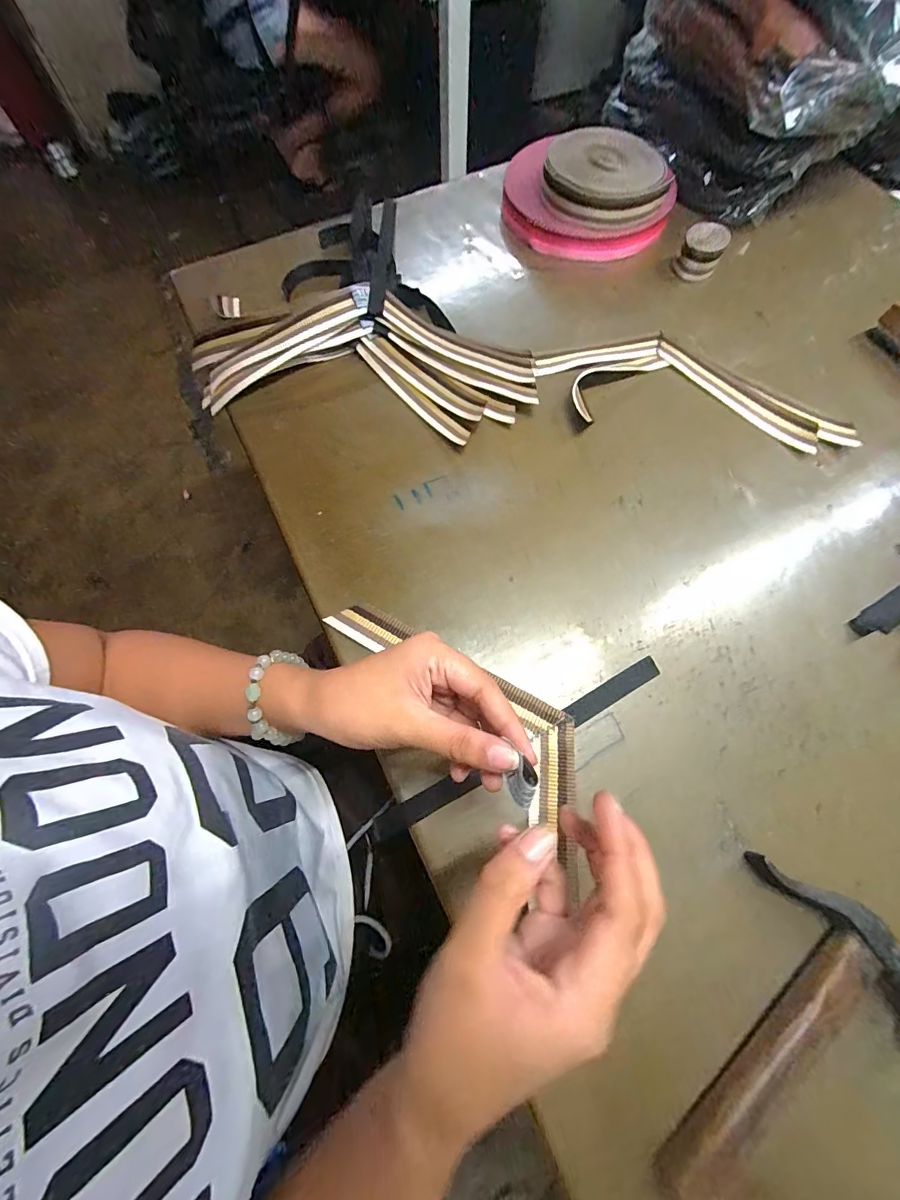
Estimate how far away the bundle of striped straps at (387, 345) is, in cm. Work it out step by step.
Edges: (194, 349), (537, 395)
Actual size: about 34.3 cm
Apparent size = sqrt((537 - 194)^2 + (395 - 349)^2) = 346 px
Focal length: about 420 px
Distance = focal length * actual size / apparent size = 420 * 34.3 / 346 = 41.6 cm
